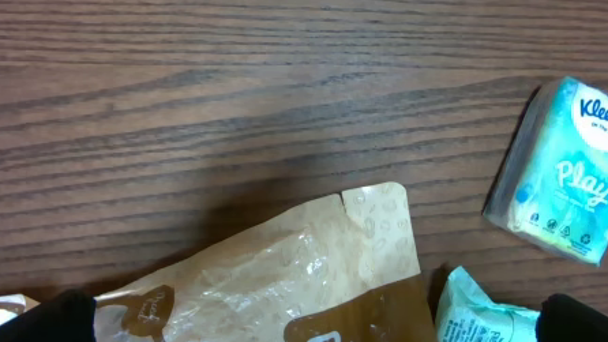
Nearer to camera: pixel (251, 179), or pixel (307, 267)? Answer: Pixel (307, 267)
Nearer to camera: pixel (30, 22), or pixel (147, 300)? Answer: Pixel (147, 300)
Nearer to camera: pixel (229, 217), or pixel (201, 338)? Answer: Pixel (201, 338)
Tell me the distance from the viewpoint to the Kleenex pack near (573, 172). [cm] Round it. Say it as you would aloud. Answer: Nineteen centimetres
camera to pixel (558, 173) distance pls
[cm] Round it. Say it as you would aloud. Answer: Nineteen centimetres
